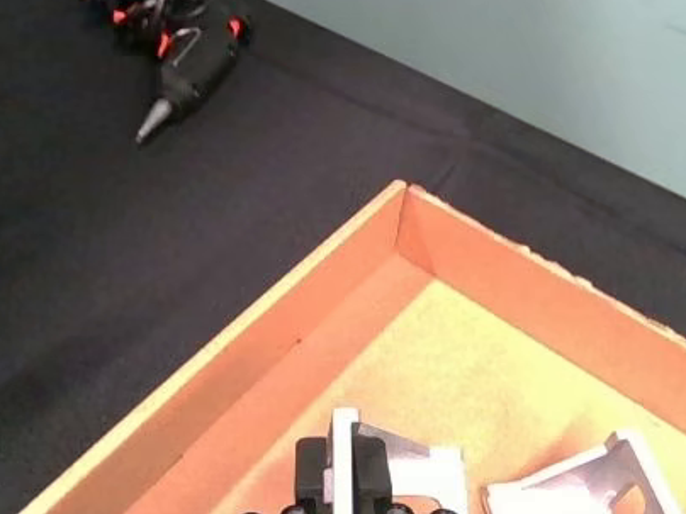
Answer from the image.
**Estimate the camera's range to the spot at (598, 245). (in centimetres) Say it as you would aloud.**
thirty-two centimetres

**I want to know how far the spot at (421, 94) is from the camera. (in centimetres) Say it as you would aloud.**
thirty-eight centimetres

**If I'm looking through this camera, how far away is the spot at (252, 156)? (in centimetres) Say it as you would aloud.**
thirty-four centimetres

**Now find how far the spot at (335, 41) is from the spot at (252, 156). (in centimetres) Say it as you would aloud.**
twelve centimetres

